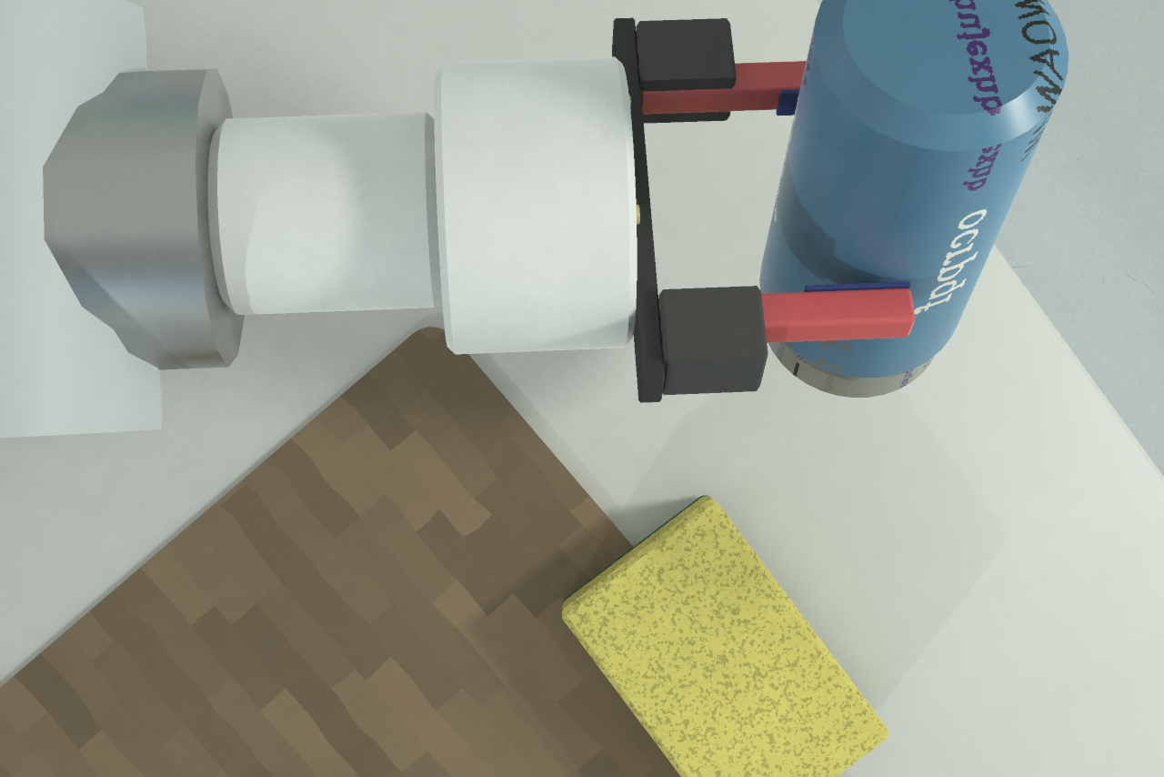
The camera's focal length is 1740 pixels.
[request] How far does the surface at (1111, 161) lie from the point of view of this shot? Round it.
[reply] 130 centimetres.
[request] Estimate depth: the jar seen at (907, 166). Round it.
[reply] 41 centimetres.
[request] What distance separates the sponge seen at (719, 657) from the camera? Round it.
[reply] 59 centimetres.
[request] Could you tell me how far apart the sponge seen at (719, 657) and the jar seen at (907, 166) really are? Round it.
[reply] 24 centimetres.
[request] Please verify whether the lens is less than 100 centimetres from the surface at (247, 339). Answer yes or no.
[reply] Yes.
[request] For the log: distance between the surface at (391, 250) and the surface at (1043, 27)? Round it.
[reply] 17 centimetres.
